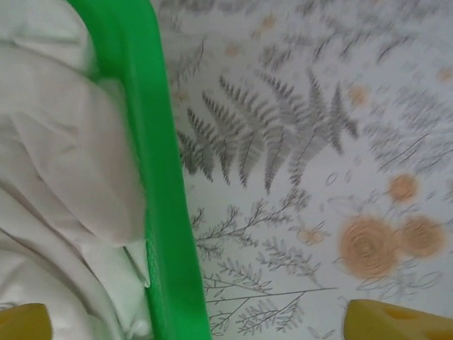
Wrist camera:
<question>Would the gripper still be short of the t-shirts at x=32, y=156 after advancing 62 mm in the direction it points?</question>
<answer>Yes</answer>
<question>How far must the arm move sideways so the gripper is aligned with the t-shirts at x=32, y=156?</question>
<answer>98 mm left</answer>
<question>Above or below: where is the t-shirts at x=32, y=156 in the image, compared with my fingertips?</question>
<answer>Above</answer>
